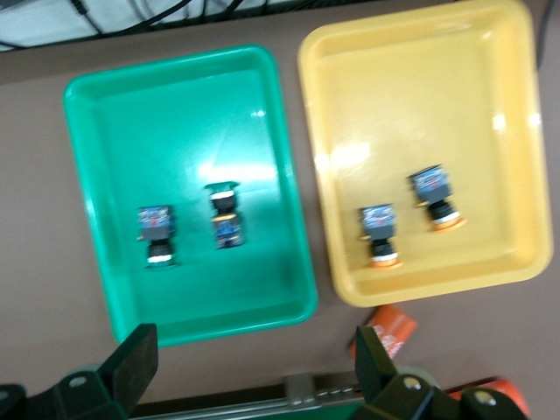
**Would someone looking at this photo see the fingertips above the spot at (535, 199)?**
No.

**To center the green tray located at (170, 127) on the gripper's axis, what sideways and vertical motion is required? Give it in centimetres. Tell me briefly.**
Translate 12.6 centimeters to the left and 13.4 centimeters up.

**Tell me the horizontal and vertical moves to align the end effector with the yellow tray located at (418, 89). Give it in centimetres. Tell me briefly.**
Correction is 18.2 centimeters to the right and 18.0 centimeters up.

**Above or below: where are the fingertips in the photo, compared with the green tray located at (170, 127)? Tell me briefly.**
In the photo, the fingertips are below the green tray located at (170, 127).

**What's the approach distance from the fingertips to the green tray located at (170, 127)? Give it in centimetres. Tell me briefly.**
27.5 centimeters.

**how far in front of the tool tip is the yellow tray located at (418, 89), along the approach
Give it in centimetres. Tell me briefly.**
27.4 centimeters more.

